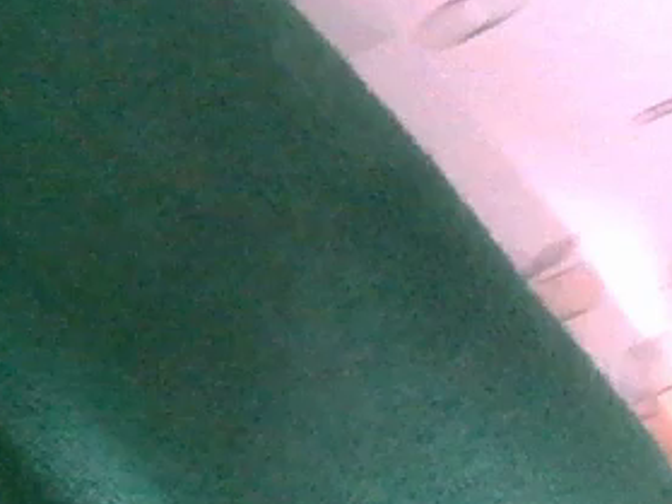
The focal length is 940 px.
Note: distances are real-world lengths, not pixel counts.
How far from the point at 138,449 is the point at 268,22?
3.7cm

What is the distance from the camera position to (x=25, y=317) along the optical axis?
0.253ft

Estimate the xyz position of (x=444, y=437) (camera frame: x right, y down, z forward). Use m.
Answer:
(0.010, 0.017, 0.086)

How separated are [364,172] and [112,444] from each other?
1.24 inches

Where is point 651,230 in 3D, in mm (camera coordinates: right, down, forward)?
(31, -2, 90)

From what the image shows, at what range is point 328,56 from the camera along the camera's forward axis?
78mm

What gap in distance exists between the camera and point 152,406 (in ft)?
0.26

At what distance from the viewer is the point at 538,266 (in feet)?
0.29

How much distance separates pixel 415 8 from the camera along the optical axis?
78 mm

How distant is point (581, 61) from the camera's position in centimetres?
8.4

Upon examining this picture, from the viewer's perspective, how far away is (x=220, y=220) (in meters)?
0.08

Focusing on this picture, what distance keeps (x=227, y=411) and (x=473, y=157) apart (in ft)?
0.10

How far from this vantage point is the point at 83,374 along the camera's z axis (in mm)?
79

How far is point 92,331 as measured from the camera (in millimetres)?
78

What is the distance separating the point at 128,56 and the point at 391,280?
0.03 meters

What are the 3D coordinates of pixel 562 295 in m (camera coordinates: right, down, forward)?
(0.022, 0.004, 0.090)

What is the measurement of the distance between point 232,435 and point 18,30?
3.7 cm
